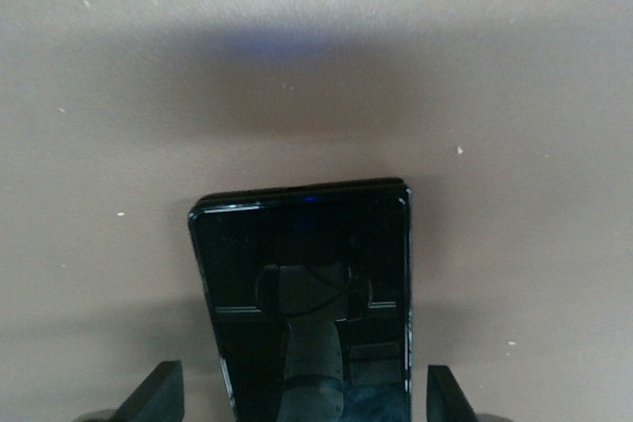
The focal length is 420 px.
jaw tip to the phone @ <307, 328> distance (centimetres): 2.8
